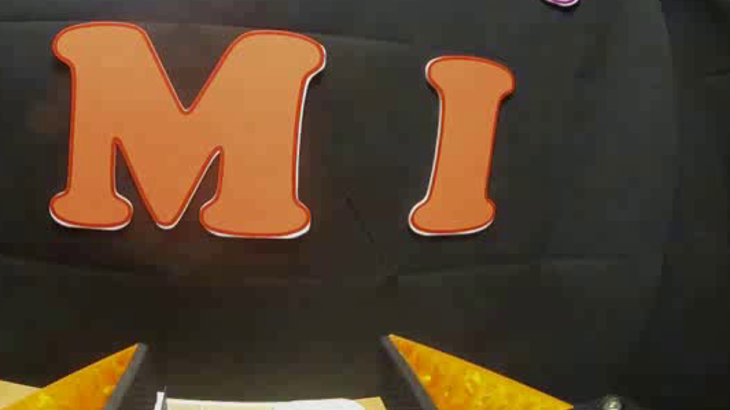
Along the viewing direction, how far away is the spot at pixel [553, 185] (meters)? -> 0.709 m
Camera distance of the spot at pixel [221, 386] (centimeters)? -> 66.1 cm
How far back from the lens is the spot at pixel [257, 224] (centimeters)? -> 57.1 cm
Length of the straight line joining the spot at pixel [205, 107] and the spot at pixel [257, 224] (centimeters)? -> 18.7 cm
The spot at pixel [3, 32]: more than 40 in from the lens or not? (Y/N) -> N
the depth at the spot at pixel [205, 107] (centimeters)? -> 50.7 cm
